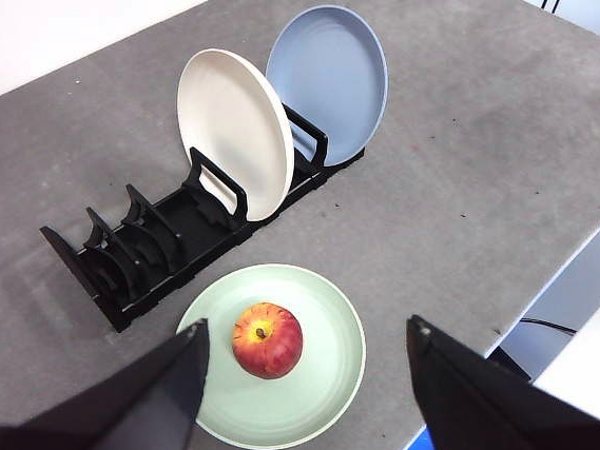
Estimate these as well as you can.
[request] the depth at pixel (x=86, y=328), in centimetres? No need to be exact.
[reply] It's about 54 centimetres away.
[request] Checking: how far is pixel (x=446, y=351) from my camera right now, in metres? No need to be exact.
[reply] Close to 0.11 metres.
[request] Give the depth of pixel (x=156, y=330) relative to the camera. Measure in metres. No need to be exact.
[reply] Approximately 0.54 metres.
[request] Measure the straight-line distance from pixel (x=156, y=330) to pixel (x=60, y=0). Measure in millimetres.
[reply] I'd say 555 millimetres.
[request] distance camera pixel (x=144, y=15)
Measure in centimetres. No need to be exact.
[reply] Approximately 87 centimetres.
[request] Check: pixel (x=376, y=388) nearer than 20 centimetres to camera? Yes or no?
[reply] No
